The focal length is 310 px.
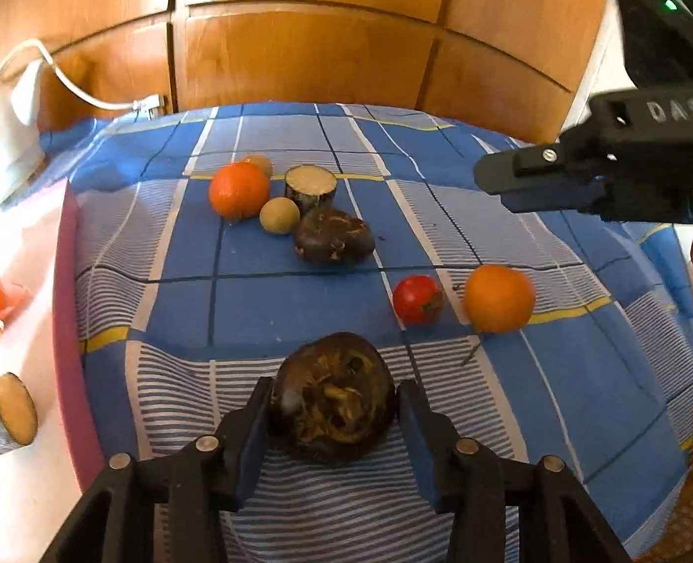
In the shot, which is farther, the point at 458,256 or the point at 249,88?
the point at 249,88

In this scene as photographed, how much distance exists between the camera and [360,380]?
0.106 meters

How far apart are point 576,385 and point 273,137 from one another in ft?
1.087

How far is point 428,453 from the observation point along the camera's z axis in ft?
0.241

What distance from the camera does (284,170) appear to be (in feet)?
0.782

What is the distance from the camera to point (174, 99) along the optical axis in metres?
0.338

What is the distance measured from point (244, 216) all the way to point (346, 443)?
14.7 cm

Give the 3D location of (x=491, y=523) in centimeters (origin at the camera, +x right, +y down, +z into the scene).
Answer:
(3.2, 5.1, 4.4)

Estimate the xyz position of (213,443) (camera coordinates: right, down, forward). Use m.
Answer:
(-0.037, 0.045, 0.070)

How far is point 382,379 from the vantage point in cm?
10.9

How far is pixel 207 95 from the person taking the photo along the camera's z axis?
35.0 cm

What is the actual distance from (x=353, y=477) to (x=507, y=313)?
106mm

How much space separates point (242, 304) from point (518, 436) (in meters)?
0.153

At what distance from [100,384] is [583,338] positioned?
0.950ft

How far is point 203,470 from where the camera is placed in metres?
0.059

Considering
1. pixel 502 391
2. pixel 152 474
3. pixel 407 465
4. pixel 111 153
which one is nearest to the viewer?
pixel 152 474

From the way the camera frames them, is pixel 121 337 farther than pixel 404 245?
No

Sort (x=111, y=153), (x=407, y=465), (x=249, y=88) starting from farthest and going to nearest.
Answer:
(x=249, y=88), (x=111, y=153), (x=407, y=465)

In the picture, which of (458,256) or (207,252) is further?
(458,256)

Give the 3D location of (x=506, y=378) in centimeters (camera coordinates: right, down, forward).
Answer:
(8.6, 4.9, 14.0)

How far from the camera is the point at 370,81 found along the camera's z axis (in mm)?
398

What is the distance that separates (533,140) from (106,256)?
2.436ft

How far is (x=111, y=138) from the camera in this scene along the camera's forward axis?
0.252 meters
